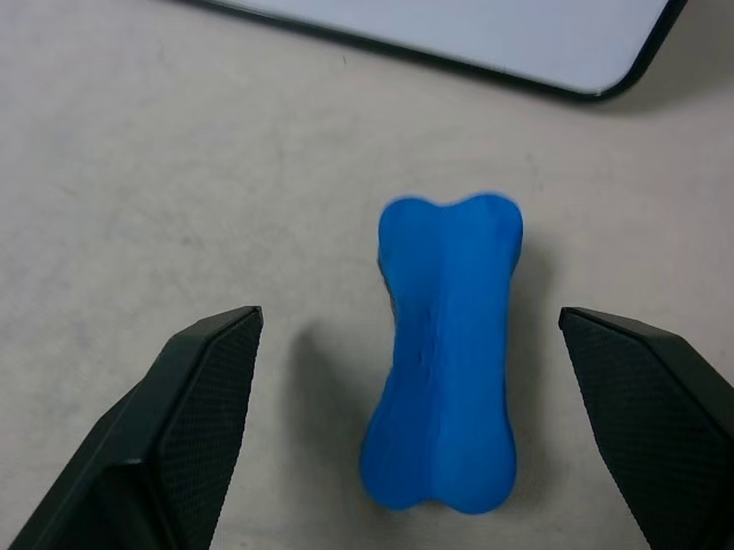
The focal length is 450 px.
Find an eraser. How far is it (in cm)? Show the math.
Pixel: (449, 356)
Edge pixels: (437, 501), (445, 204)
Span in the image = sqrt((445 - 437)**2 + (501 - 204)**2) = 297 px
Real span ~ 6.4 cm
Distance from the camera = focal length * real span / span in the image = 450 * 6.4 / 297 = 9.7 cm
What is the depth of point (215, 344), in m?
0.075
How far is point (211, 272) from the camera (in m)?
0.128
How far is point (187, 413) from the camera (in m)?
0.064
